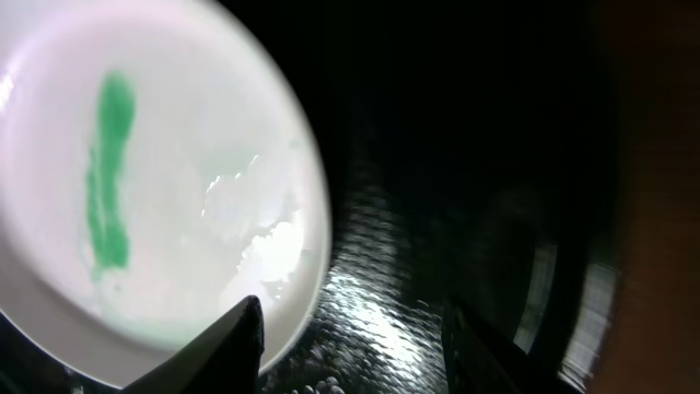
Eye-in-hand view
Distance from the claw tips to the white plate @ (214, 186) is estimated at 9 centimeters.
